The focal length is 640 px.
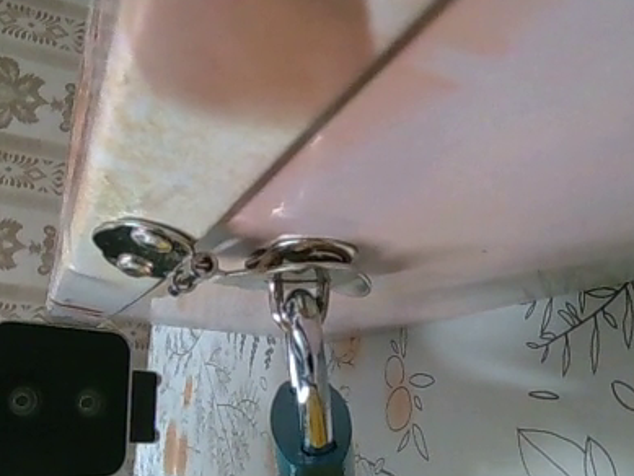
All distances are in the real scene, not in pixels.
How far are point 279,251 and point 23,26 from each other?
642 millimetres

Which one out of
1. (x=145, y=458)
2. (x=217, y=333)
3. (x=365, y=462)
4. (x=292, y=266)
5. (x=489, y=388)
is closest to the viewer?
(x=292, y=266)

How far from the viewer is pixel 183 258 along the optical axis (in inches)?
3.28

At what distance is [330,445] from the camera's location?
82 mm

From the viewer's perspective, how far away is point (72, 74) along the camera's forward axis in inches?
25.13

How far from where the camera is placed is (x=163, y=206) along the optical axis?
7.0 cm

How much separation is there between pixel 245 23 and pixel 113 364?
158 mm

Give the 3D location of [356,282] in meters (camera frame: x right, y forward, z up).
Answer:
(0.006, 0.094, -0.007)

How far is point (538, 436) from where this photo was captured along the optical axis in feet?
0.38

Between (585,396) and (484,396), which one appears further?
(484,396)

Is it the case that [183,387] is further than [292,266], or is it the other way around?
[183,387]

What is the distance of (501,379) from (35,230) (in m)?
0.58

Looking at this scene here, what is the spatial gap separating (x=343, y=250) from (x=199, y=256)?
0.02 meters

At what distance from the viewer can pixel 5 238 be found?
603 mm

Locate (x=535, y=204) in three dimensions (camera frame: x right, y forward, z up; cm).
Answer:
(2.3, 6.9, 0.4)

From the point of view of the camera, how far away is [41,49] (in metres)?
0.63

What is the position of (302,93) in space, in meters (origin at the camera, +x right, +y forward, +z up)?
(-0.001, 0.048, 0.011)

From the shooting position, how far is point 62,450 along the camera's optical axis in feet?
0.54

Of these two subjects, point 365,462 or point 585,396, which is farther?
point 365,462

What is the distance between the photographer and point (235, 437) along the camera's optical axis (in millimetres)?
286

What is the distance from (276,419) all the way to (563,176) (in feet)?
0.17

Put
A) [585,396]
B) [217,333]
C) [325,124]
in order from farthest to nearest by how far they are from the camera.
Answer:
[217,333]
[585,396]
[325,124]

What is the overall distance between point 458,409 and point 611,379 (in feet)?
0.14
